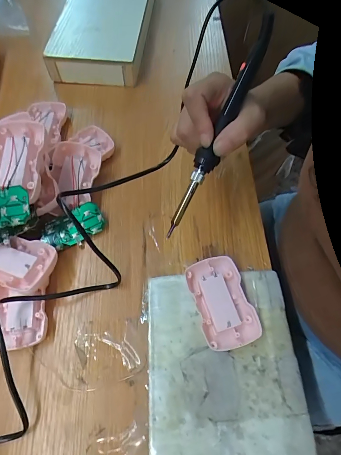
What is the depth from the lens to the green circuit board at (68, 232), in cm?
34.6
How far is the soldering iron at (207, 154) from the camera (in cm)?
26.6
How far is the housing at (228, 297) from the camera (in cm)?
30.2
